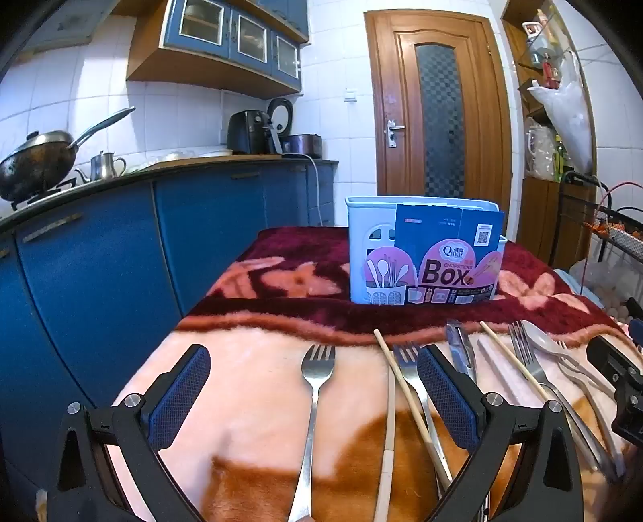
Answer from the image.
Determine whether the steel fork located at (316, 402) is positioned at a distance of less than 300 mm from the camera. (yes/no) Yes.
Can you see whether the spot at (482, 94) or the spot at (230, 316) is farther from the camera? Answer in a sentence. Out of the spot at (482, 94) and the spot at (230, 316), the one further from the camera is the spot at (482, 94).
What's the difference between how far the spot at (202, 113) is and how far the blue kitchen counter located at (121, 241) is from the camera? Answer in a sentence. From the viewpoint, the spot at (202, 113) is farther than the blue kitchen counter located at (121, 241) by approximately 605 mm.
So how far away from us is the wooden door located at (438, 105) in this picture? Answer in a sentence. The wooden door located at (438, 105) appears at a camera distance of 1073 mm.
